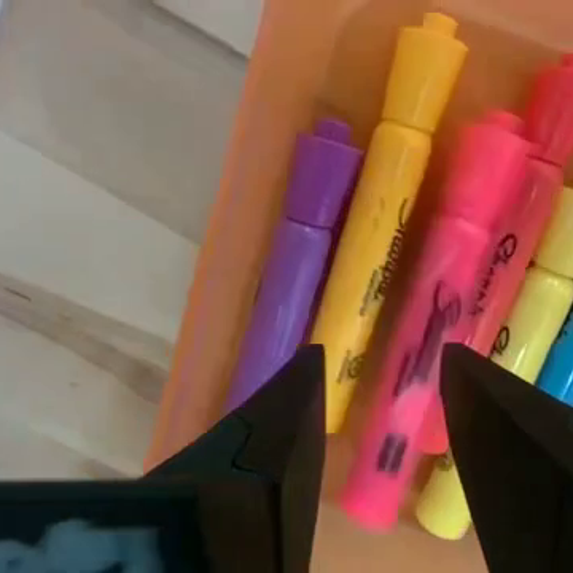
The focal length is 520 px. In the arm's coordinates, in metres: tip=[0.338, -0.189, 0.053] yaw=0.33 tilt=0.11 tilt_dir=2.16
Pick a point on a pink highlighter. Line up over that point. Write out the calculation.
Pink highlighter: pixel (451, 311)
Where the gripper would land: (384, 312)
Error right in the picture ≈ 0.018 m
Error up in the picture ≈ 0.001 m
Picture right, in the arm's axes = (cos(yaw), sin(yaw)) = (cos(0.33), sin(0.33)) = (0.946, 0.324)
Picture up, in the arm's axes = (-sin(yaw), cos(yaw)) = (-0.324, 0.946)
Move = error right · picture right + error up · picture up = 0.018 · (0.946, 0.324) + 0.001 · (-0.324, 0.946) = (0.017, 0.007) m
Goal = tip + move = (0.338, -0.189) + (0.017, 0.007) = (0.355, -0.182) m
Distance to move = √(0.017² + 0.007²) = 0.018 m
Lined up before moving (within 0.02 m)? 0.018 < 0.02, so yes
